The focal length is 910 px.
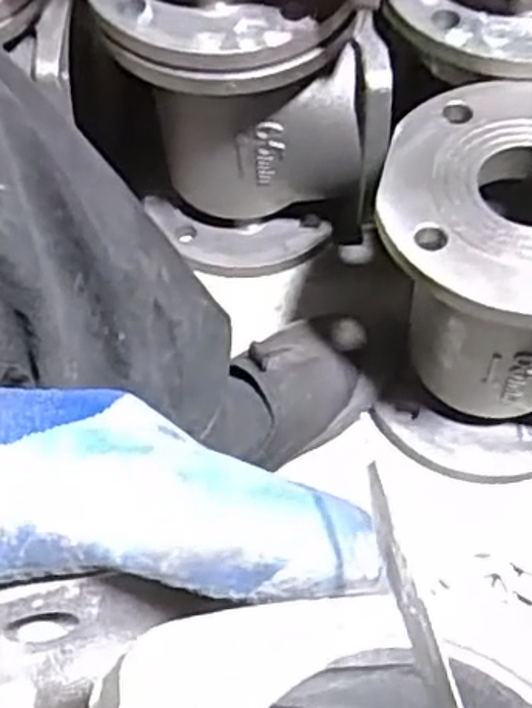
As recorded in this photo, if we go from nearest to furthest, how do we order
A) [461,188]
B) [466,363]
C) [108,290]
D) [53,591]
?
[53,591] < [108,290] < [461,188] < [466,363]

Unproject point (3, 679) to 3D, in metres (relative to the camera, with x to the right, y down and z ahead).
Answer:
(-0.069, 0.085, 0.236)

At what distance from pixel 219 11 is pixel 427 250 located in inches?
8.31

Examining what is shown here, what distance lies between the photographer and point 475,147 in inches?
21.01

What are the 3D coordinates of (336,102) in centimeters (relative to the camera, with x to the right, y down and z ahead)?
(4.9, -17.1, 63.3)

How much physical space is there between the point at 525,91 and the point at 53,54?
302 mm

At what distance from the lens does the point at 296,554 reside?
0.639 ft

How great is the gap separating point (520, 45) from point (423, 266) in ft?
0.573

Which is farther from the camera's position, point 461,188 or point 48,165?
point 461,188

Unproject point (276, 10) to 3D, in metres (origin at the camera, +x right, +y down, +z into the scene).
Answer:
(0.007, -0.210, 0.578)

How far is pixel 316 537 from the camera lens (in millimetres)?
198

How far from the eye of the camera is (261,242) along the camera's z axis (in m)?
0.743

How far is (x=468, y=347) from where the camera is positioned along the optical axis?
55.6cm

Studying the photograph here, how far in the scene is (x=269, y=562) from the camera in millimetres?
193

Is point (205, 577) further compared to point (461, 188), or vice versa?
point (461, 188)

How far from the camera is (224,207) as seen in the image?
0.714 meters

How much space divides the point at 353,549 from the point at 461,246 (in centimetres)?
32.5

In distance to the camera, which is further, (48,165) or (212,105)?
(212,105)

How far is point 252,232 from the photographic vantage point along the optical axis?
74.6cm

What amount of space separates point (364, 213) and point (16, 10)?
0.272 metres

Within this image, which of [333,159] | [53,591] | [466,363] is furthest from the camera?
[333,159]

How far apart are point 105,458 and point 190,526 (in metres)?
0.023

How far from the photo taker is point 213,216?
74.2cm
